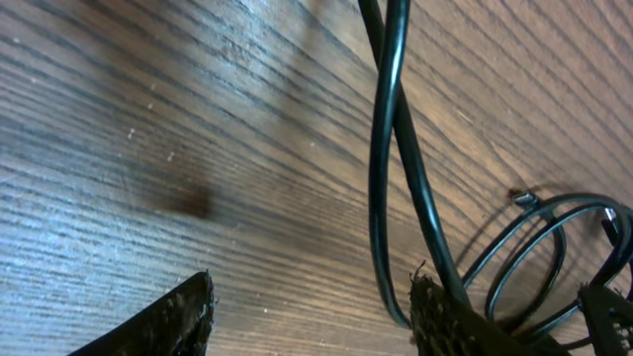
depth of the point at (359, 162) Roughly 13.3 cm
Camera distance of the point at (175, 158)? Roughly 10.3 cm
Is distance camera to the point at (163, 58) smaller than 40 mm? No
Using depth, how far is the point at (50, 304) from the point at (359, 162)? Roughly 11.8 cm
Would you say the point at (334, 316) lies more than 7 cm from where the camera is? Yes
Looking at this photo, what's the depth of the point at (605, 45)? Roughly 17.1 cm
